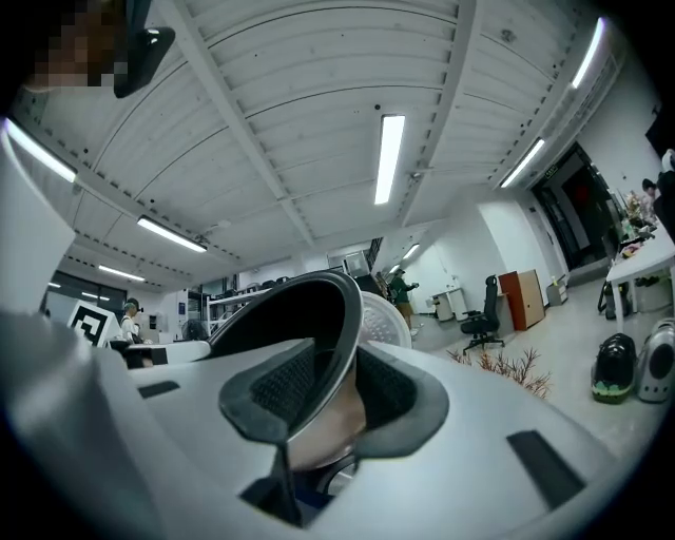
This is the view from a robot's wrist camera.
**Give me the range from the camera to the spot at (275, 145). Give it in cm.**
Approximately 137.2 centimetres

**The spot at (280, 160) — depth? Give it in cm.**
Approximately 157.1 centimetres

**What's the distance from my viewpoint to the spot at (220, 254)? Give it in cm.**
Approximately 294.3 centimetres

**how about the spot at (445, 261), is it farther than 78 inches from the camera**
Yes

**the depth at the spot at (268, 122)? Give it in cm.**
Approximately 112.8 centimetres

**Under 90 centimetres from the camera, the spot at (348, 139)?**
No

